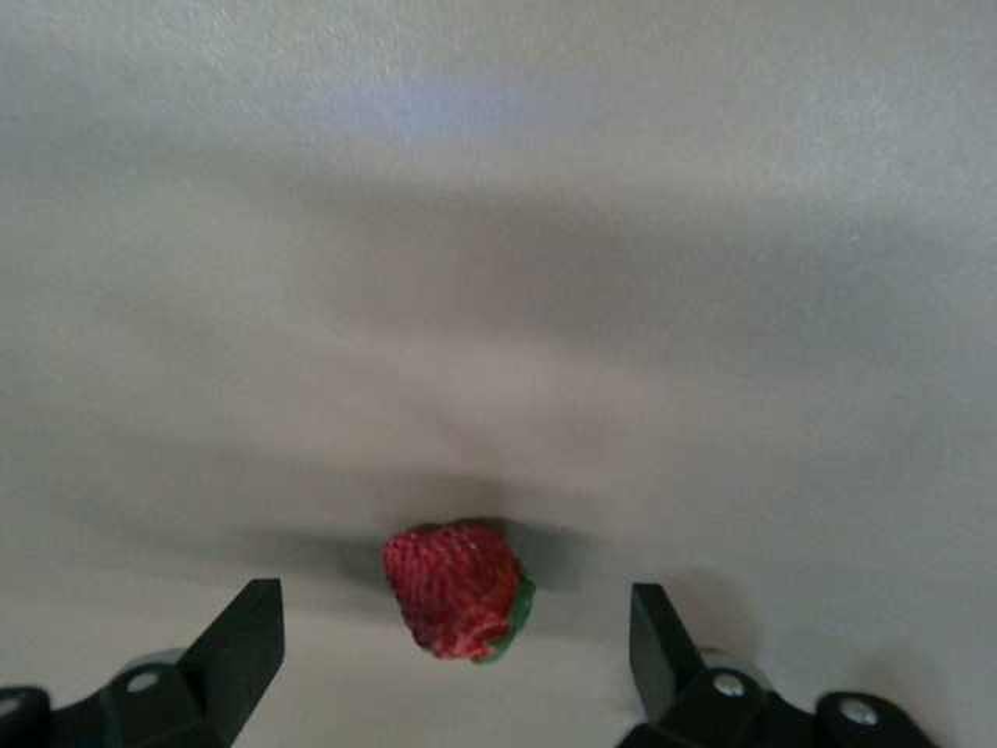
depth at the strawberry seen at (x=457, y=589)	0.141 meters
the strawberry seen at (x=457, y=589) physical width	0.031 meters
